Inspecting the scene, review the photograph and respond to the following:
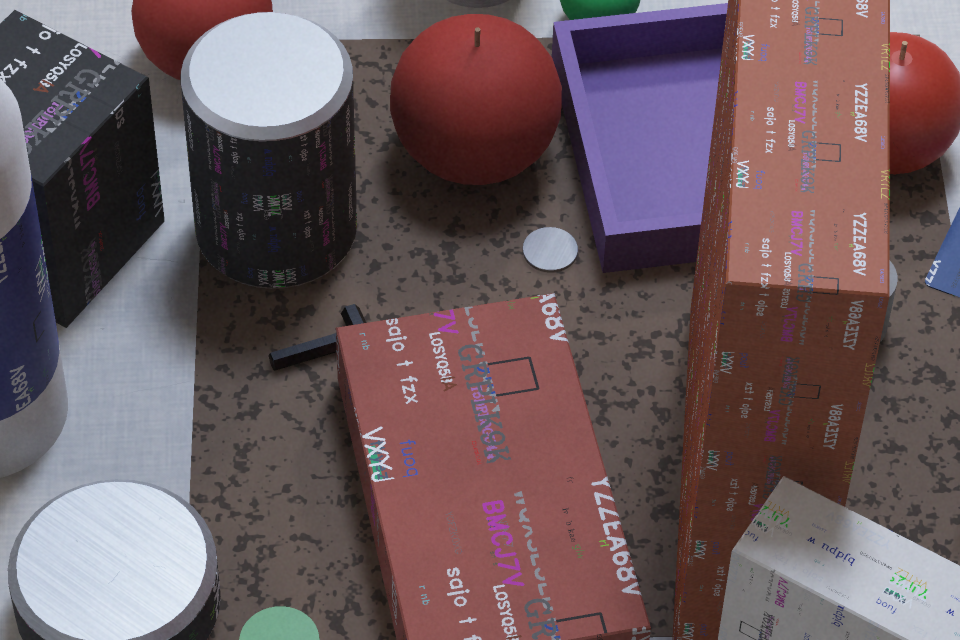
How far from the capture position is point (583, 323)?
1292 mm

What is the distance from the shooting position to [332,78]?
1231mm

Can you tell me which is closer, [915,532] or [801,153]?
[801,153]

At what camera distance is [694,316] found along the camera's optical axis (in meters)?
1.237

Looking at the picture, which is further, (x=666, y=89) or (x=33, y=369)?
(x=666, y=89)

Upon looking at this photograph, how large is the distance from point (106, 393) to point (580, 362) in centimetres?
21.0

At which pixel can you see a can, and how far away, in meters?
(115,567), 1.168 meters

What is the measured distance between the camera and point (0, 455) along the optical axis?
122.4 centimetres

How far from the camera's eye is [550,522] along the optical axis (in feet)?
3.873

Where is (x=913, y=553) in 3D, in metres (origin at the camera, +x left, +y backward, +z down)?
(-0.151, -1.006, 0.082)

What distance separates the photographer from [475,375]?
1.225 metres

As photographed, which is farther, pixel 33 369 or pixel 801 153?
pixel 33 369

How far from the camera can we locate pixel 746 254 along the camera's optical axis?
0.965 m

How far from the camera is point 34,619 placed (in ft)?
3.787

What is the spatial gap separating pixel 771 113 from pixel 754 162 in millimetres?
24

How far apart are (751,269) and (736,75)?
0.088 metres

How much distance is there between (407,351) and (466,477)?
70mm

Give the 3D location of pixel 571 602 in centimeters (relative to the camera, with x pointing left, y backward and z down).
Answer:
(-3.7, -115.7, 11.4)

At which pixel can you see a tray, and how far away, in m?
[642,127], 1.359 m
